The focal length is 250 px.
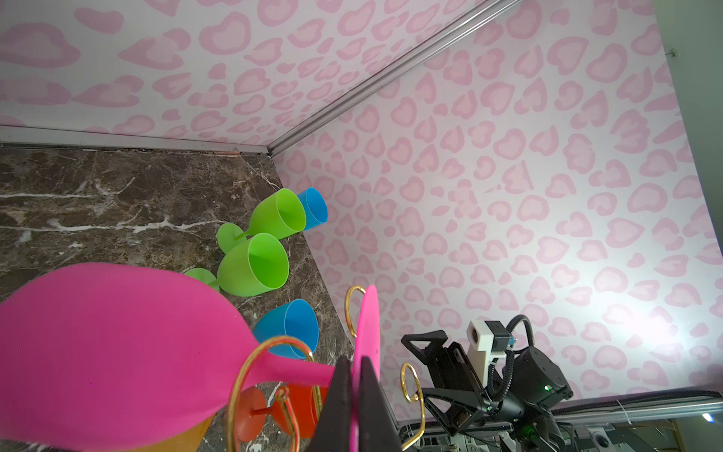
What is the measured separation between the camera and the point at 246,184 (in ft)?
2.09

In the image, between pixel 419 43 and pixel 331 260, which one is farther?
pixel 331 260

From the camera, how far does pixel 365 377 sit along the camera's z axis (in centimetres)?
8.0

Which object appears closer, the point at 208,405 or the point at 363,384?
the point at 363,384

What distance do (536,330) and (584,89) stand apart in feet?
1.95

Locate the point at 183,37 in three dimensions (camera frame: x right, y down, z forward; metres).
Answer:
(-0.213, -0.224, 0.321)

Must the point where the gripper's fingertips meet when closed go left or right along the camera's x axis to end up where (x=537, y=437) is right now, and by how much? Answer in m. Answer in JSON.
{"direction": "right", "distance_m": 0.281}

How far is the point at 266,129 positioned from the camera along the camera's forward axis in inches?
27.15

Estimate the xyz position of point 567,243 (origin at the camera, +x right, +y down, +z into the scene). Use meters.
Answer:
(0.568, 0.043, 0.664)

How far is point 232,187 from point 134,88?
10.08 inches

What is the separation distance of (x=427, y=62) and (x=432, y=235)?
0.44 meters

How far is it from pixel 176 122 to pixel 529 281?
0.92 meters

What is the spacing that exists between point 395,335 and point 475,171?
0.55 meters

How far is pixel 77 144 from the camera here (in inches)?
14.48

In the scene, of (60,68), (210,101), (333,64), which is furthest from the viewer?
(333,64)

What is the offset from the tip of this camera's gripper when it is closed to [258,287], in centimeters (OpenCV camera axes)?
(-13.1, 3.0, 26.4)

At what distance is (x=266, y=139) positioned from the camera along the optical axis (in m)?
0.76

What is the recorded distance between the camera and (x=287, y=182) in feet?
2.82

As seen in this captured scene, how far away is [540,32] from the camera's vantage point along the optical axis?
22.79 inches

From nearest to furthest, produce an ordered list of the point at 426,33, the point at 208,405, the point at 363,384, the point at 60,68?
the point at 363,384, the point at 208,405, the point at 60,68, the point at 426,33

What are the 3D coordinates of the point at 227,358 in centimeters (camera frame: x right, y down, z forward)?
(-5.7, 5.7, 11.7)

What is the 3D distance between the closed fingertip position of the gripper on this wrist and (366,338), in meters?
0.01

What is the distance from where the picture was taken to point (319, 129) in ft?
2.57

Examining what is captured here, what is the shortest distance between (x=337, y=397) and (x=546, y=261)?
815 mm

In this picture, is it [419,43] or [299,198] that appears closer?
[299,198]

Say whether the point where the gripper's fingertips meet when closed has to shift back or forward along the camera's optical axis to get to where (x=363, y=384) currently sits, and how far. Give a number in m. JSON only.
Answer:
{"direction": "back", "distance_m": 0.017}

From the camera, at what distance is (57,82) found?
0.972 feet
